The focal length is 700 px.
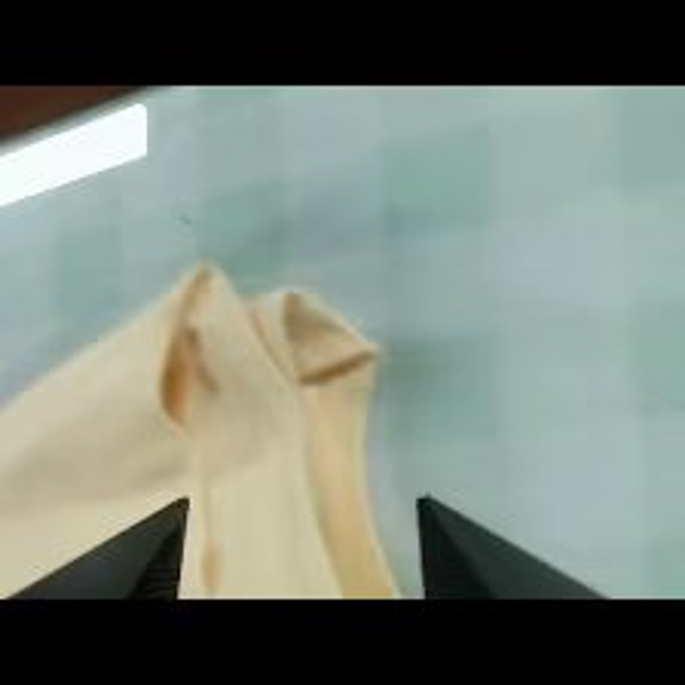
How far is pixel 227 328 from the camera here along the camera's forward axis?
0.957 feet

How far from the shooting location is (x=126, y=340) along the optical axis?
0.322 meters

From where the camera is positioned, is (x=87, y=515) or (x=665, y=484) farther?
(x=87, y=515)

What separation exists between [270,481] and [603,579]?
125mm

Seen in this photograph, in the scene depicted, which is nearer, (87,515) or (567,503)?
(567,503)

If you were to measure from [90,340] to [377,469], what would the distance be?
0.148 metres

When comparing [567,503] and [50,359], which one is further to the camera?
[50,359]

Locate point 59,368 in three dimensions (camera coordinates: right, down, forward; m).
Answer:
(-0.111, -0.006, 0.329)

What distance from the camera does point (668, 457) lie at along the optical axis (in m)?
0.221

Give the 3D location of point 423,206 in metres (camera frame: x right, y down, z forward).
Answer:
(0.047, -0.065, 0.261)

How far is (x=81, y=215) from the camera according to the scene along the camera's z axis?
0.332 metres

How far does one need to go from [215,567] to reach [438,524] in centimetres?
13.4

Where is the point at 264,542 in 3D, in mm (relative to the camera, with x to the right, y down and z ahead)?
(-13, 64, 278)

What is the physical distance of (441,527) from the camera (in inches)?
6.81

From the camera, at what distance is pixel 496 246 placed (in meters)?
0.248

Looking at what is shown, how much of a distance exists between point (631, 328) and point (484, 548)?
4.39 inches

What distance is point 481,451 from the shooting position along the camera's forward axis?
0.245m

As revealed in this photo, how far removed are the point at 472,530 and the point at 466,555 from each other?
0.012m

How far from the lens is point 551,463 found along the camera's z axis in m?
0.235

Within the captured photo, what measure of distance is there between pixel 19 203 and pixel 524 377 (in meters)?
0.257

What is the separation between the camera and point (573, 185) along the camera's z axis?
0.784 feet
